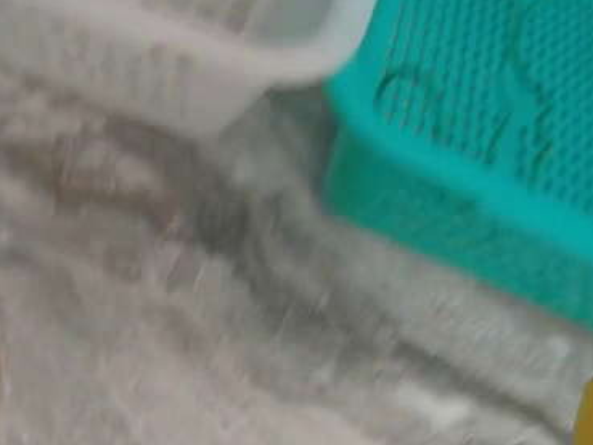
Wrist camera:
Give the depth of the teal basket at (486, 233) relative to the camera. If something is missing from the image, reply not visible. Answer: 25.5 centimetres
